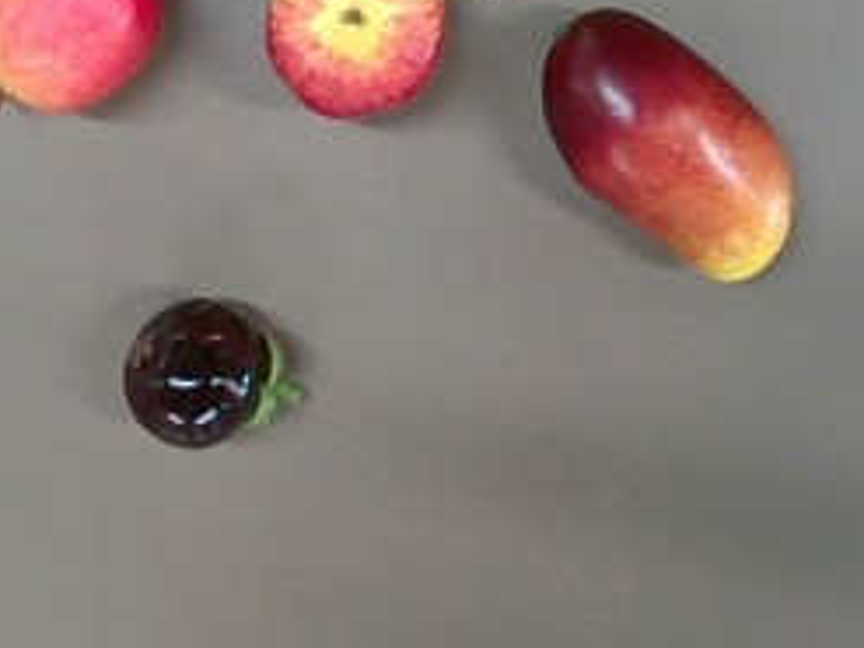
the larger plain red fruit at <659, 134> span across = 6.4cm
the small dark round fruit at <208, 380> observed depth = 54.9cm
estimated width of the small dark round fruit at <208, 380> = 6.3cm
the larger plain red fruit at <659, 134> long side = 11.6cm
